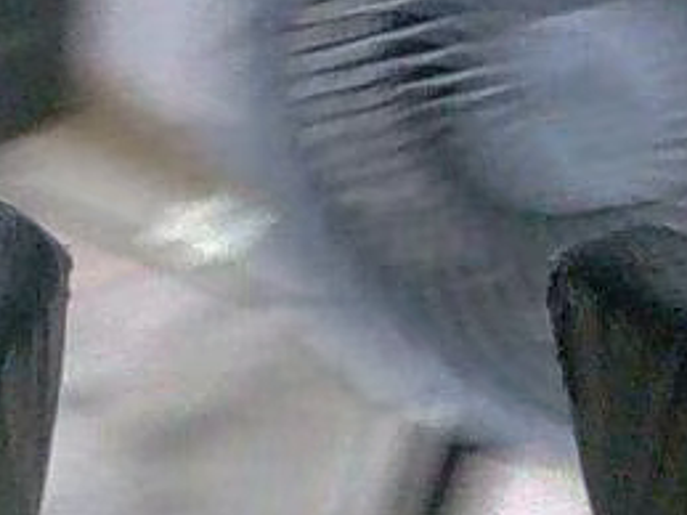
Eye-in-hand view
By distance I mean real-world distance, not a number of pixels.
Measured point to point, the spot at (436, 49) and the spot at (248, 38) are 0.063 meters apart.
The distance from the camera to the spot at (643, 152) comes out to 0.313 meters.
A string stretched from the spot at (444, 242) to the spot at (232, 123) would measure 0.082 meters.
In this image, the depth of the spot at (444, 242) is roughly 0.361 meters.
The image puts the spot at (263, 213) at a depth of 0.375 meters.
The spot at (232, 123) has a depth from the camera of 0.368 meters.
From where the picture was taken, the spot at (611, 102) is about 0.312 meters away.
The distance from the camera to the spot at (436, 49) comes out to 0.332 meters.
